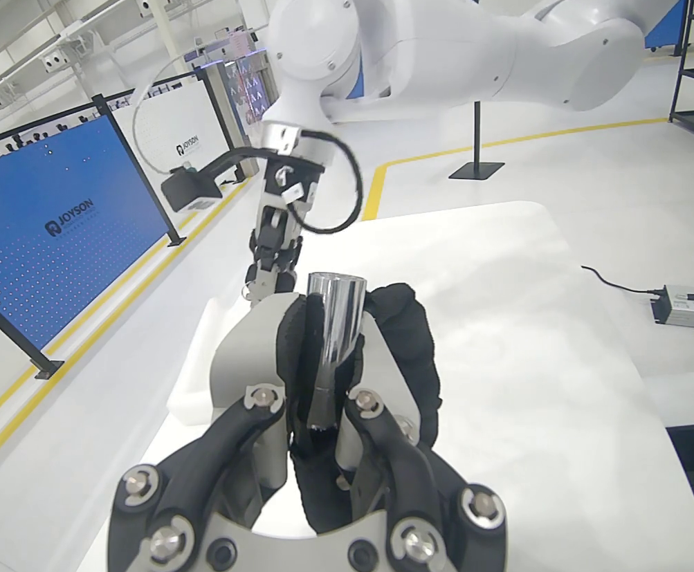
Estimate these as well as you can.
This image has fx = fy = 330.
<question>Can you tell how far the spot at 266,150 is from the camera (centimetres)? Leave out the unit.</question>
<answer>31.7</answer>
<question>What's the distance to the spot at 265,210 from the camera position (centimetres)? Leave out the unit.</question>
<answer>32.9</answer>
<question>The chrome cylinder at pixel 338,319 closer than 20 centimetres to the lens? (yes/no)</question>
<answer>yes</answer>
